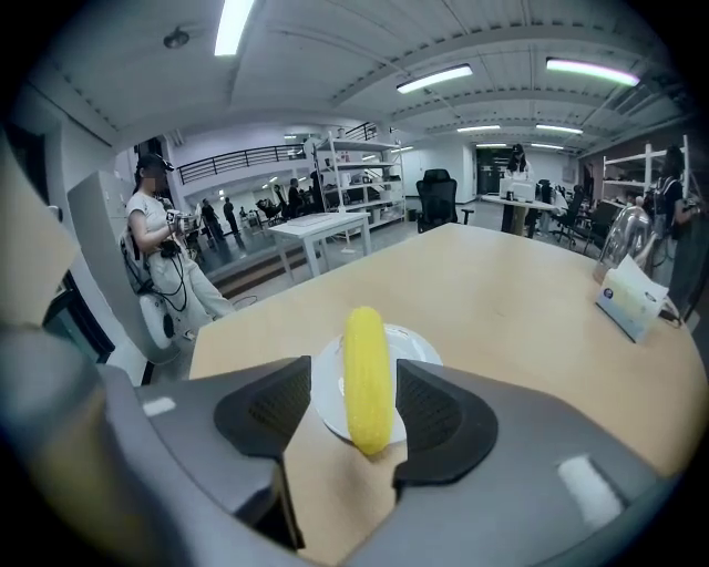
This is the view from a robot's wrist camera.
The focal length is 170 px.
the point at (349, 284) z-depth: 0.39 m
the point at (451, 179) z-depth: 1.76 m
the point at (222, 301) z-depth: 1.17 m
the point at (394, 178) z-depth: 3.48 m
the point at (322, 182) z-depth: 3.05 m
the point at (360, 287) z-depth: 0.37 m
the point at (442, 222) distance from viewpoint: 1.99 m
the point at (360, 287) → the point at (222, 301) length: 1.39 m
